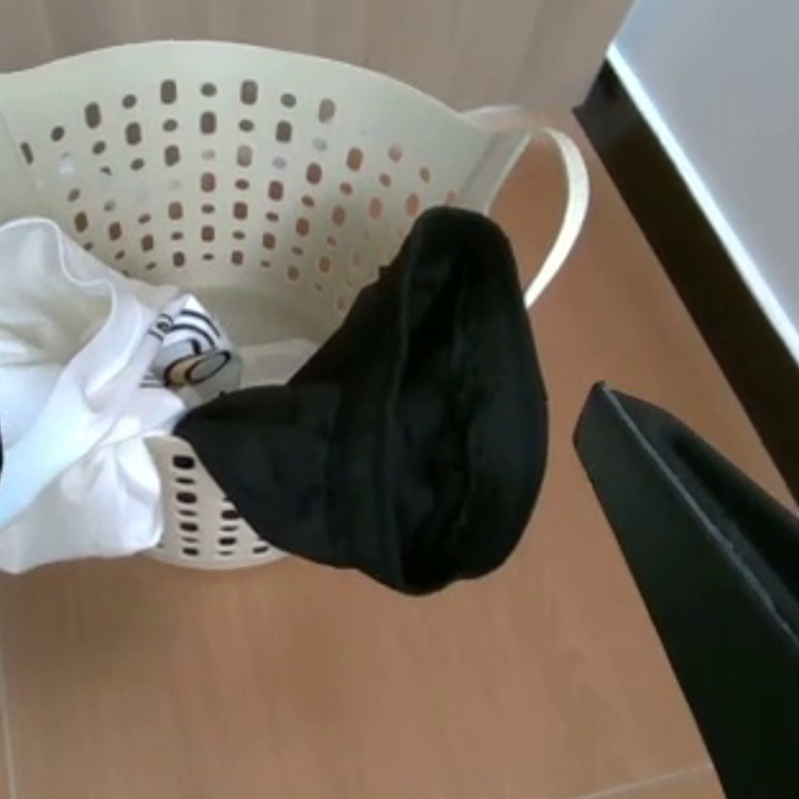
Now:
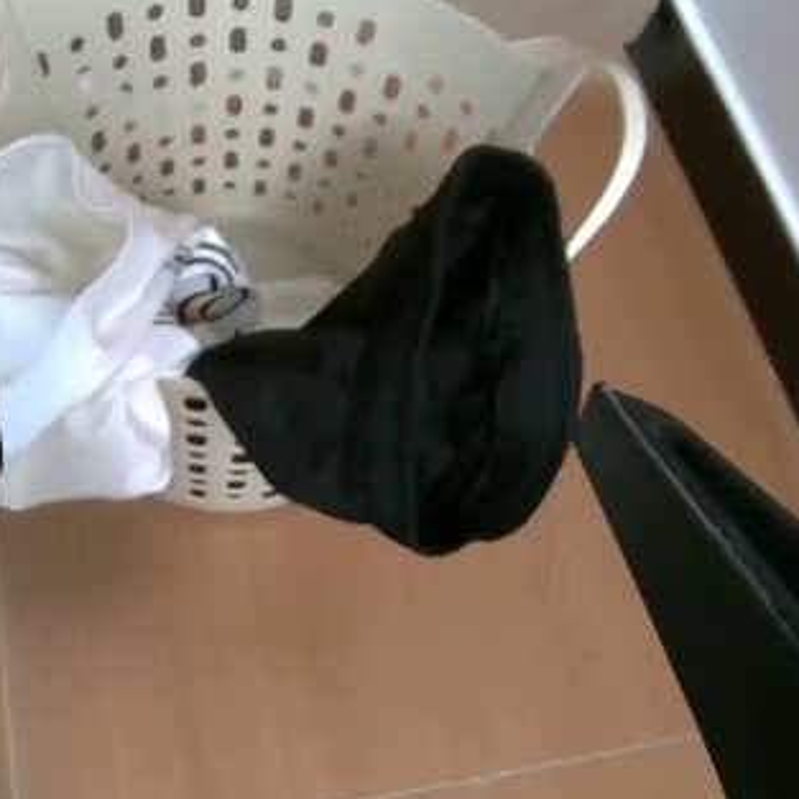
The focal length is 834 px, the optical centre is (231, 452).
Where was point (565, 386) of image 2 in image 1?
[532, 429]
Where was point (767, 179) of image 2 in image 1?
[716, 227]
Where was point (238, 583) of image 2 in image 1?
[235, 640]
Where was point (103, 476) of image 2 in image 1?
[98, 533]
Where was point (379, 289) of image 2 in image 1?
[351, 345]
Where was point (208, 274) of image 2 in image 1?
[190, 339]
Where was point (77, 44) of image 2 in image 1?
[58, 133]
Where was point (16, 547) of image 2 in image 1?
[14, 616]
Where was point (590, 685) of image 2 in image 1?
[589, 723]
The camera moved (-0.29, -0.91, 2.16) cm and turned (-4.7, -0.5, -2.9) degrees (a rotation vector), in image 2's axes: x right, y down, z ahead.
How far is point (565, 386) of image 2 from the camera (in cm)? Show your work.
Match in image 1: (532, 429)
Lens distortion: small
Corrected for the turn = (532, 429) rotated by (4.7, 0.5, 2.9) degrees = (544, 376)
Shift in x = 544 − 565 = -21 px
Pixels from centre = 544 − 231 = 313 px
Depth = (focal length × move right − pixels from centre × move ahead) ÷ shift = (834 × (-0.29) − 313 × 2.16) ÷ (-21) = (-241.86 − 676.08) ÷ (-21) = -917.94 ÷ (-21) = 43.7 cm
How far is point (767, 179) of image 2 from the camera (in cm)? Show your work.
Match in image 1: (716, 227)
Lens distortion: small
Corrected for the turn = (716, 227) rotated by (4.7, 0.5, 2.9) degrees = (751, 177)
Shift in x = 751 − 767 = -16 px
Pixels from centre = 751 − 231 = 520 px
Depth = (focal length × move right − pixels from centre × move ahead) ÷ shift = (834 × (-0.29) − 520 × 2.16) ÷ (-16) = (-241.86 − 1123.2) ÷ (-16) = -1365.06 ÷ (-16) = 85.3 cm
